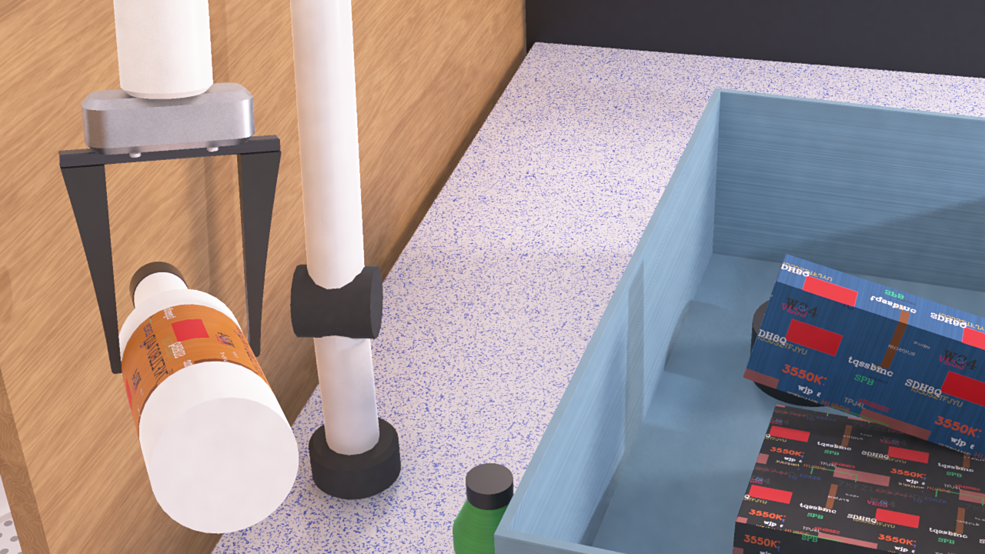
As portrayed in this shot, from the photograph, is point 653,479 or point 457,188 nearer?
point 653,479

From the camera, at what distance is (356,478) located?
1096 millimetres

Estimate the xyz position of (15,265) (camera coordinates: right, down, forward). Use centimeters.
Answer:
(-26.3, -0.7, 81.1)

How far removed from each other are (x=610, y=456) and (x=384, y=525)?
174mm

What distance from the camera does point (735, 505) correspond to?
1.086 m

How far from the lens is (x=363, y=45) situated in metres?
1.291

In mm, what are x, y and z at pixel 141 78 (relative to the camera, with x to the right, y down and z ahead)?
(-151, -85, 635)

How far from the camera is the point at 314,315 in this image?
3.379 ft

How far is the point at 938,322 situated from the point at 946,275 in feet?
1.102

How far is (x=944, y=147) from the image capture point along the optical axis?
49.31 inches

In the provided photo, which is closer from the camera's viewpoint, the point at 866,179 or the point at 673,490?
the point at 673,490

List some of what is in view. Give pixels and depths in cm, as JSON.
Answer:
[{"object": "bottle", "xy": [202, 407], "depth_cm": 58.4}]

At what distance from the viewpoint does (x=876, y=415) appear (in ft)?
3.406

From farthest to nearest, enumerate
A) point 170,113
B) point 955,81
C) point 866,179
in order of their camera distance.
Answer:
point 955,81 → point 866,179 → point 170,113

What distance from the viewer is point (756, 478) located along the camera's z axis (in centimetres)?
100.4

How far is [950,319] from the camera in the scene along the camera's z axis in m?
1.002

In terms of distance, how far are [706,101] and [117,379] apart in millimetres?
908

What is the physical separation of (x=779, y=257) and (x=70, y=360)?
0.711 m
